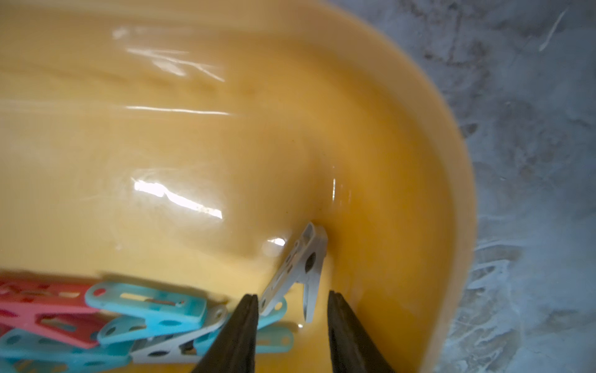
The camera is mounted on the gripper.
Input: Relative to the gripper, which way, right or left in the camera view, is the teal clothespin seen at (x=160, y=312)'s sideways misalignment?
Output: left
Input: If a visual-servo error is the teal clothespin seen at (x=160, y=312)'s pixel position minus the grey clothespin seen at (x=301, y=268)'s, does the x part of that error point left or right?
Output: left
